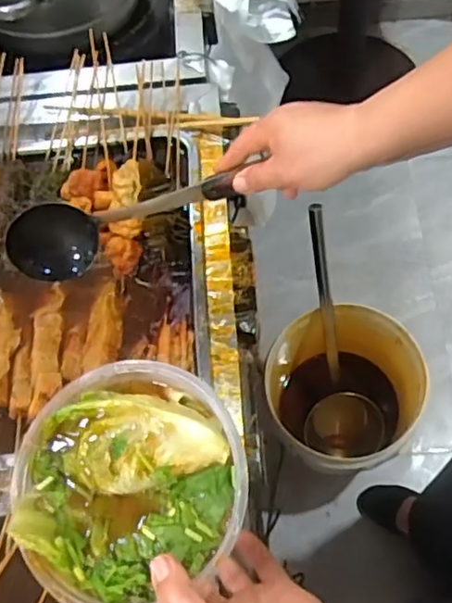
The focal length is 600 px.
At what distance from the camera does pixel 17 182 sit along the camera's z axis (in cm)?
74.7

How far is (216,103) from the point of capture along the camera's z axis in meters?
0.785

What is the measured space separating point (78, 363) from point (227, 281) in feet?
0.592

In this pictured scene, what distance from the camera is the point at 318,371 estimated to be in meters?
1.506

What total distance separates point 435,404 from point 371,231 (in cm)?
49.6

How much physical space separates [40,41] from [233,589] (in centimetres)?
78.7

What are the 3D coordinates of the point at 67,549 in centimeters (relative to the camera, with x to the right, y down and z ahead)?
(-10.7, 17.0, 43.3)

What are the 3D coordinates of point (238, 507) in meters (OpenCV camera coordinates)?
(0.011, 0.146, 0.434)

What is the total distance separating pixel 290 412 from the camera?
1.540 m

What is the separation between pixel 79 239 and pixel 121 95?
25.7 cm

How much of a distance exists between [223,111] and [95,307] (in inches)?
11.85

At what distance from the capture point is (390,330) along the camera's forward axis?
1168 millimetres

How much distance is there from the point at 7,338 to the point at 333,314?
705mm

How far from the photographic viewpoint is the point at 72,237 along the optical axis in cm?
66.1

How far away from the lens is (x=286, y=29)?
107.3cm

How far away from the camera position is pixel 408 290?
1.550m

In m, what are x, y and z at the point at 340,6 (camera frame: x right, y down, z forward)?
(0.388, -0.989, 1.967)

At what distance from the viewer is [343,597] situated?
1.248 metres
